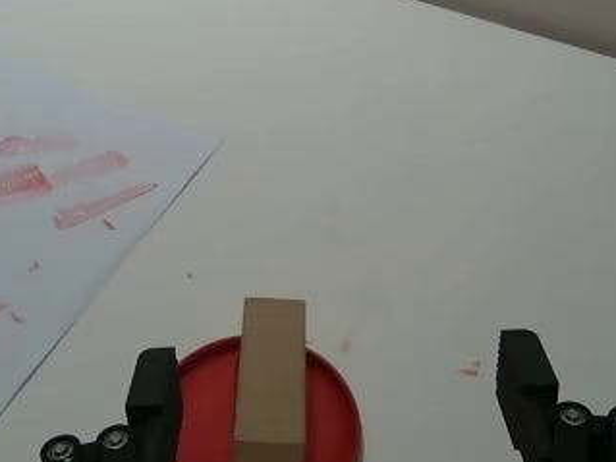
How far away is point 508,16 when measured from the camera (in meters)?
0.40

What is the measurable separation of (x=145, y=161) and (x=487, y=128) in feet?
0.49

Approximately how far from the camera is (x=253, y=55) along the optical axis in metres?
0.37

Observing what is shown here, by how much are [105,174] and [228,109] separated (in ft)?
0.21

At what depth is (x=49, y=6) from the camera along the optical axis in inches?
15.03

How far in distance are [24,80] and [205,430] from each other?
0.646 ft

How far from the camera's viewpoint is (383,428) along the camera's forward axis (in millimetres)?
252

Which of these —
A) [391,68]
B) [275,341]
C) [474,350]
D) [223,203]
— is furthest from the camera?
[391,68]

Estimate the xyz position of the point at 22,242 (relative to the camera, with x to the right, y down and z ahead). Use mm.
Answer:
(-108, 4, 292)

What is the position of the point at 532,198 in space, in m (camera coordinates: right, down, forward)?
(0.093, -0.014, 0.314)

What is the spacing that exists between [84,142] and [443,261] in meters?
0.16

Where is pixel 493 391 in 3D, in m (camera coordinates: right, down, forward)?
(0.063, 0.054, 0.262)

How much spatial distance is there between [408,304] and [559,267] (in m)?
0.06

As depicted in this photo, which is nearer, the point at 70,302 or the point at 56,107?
the point at 70,302

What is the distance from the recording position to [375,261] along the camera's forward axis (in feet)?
0.97

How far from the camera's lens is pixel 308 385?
0.829 feet

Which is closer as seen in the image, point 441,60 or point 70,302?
point 70,302

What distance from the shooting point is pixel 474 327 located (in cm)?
27.8

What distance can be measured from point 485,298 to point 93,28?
23.1 cm

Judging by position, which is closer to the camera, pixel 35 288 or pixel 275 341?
pixel 275 341

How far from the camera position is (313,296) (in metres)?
0.28

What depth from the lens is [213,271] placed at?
28.9 centimetres

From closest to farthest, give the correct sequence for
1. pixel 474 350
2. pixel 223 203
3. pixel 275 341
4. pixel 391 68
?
pixel 275 341
pixel 474 350
pixel 223 203
pixel 391 68
